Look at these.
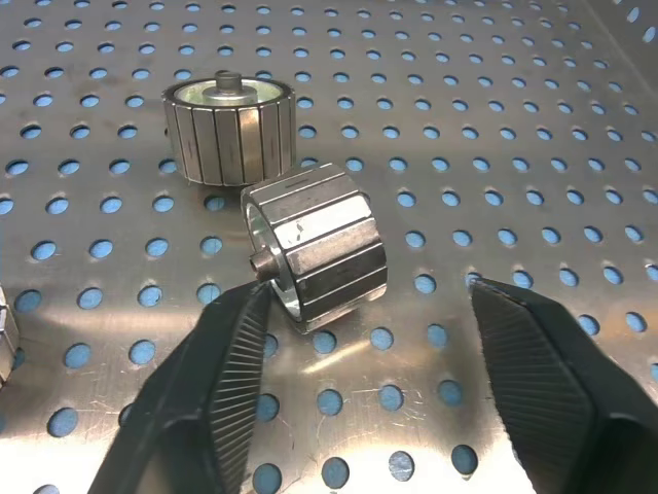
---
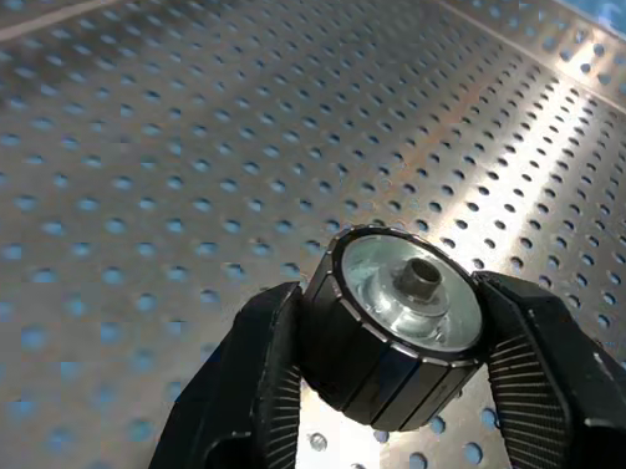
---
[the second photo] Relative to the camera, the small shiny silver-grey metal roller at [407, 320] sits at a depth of 8.8 centimeters.
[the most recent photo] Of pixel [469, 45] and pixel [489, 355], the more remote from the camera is pixel [469, 45].
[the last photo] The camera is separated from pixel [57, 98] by 21.7 centimeters.
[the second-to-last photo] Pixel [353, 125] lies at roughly 15.8 centimeters from the camera.
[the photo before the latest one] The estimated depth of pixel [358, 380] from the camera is 10.6 centimeters.
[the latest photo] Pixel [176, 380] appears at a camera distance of 16.0 centimeters.
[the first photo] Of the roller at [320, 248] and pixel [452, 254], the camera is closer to the roller at [320, 248].
